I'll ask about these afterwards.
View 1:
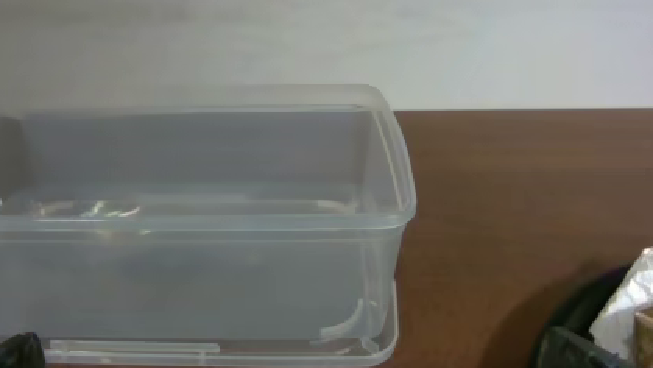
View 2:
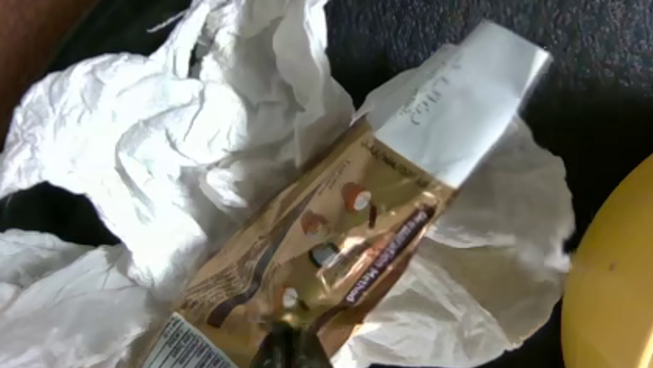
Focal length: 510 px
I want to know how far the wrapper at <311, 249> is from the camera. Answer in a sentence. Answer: It's 9.0 cm away.
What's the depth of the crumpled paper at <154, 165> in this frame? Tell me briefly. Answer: 9.5 cm from the camera.
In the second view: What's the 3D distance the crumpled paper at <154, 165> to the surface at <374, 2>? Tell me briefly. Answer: About 6.1 cm.
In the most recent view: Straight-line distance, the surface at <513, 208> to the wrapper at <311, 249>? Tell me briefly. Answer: 4.5 cm
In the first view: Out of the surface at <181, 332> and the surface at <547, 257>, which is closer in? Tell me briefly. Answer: Should be the surface at <181, 332>.
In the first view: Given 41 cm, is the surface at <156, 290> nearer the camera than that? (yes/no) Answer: Yes
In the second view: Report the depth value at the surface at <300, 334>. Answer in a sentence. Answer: It's roughly 9.1 cm from the lens.
